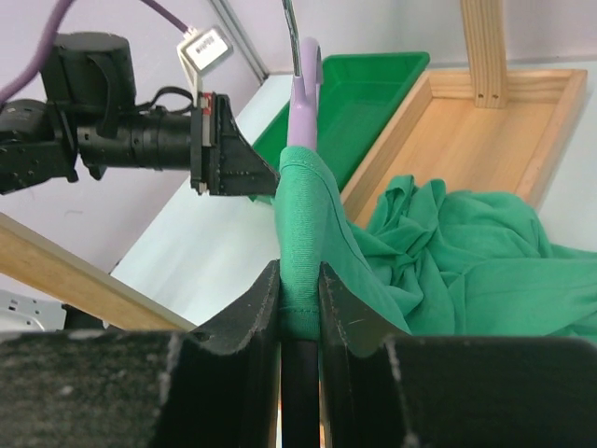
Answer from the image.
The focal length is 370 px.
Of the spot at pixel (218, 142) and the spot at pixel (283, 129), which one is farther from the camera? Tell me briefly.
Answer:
Probably the spot at pixel (283, 129).
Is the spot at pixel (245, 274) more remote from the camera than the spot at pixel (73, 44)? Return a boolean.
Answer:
true
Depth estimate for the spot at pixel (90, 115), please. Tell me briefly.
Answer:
Approximately 32.5 centimetres.
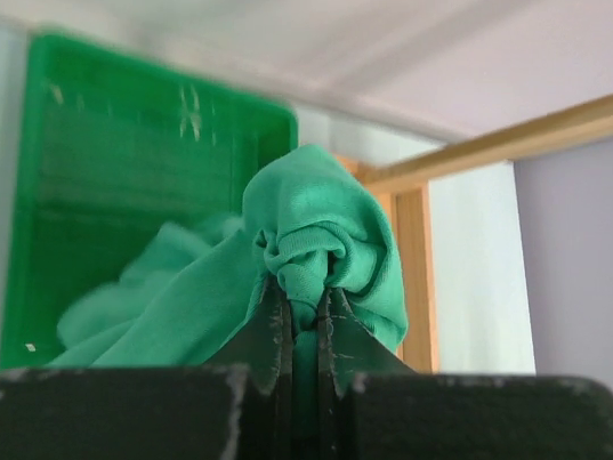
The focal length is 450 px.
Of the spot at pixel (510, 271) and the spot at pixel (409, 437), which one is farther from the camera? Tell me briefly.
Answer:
Probably the spot at pixel (510, 271).
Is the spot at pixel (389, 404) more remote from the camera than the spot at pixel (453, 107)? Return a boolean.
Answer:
false
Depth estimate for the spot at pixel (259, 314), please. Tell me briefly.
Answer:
Approximately 10.6 centimetres.
